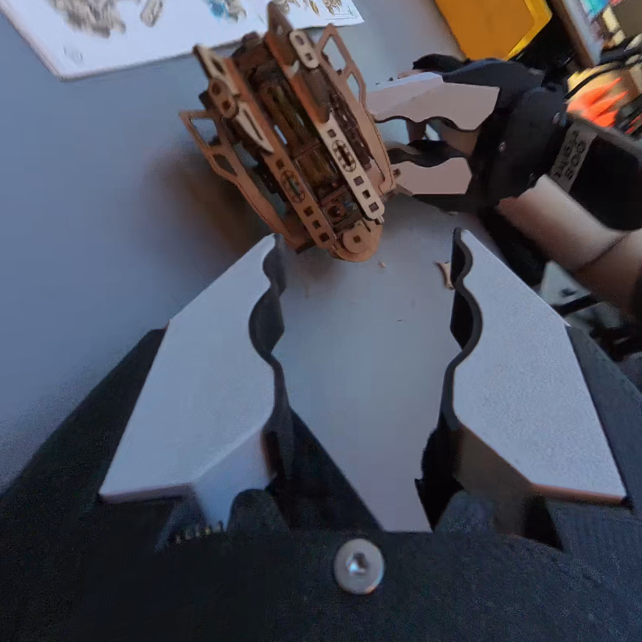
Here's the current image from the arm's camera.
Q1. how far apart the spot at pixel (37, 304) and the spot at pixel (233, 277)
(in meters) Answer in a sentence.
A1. The spot at pixel (37, 304) and the spot at pixel (233, 277) sit about 0.081 m from each other.

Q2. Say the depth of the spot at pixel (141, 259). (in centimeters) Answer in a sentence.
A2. The spot at pixel (141, 259) has a depth from the camera of 17.8 cm.

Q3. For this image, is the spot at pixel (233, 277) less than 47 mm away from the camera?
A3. nope

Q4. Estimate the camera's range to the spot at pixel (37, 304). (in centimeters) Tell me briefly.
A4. The spot at pixel (37, 304) sits 15.3 cm from the camera.

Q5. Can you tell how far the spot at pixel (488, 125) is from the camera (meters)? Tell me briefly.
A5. The depth of the spot at pixel (488, 125) is 0.241 m.

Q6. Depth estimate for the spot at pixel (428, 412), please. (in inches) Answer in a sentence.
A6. Relative to the camera, the spot at pixel (428, 412) sits at a depth of 10.7 in.

